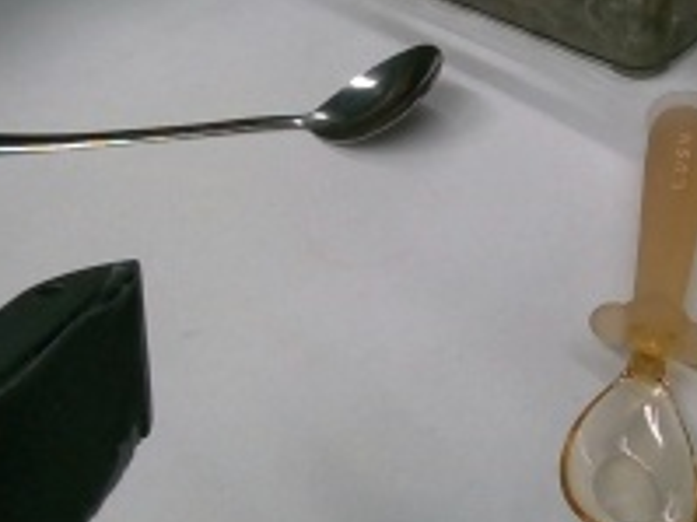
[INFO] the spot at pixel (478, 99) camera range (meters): 0.246
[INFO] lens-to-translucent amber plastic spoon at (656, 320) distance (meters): 0.162
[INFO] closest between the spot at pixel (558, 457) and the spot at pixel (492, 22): spot at pixel (558, 457)
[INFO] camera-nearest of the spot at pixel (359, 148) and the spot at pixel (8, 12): spot at pixel (359, 148)
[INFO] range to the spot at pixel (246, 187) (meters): 0.243
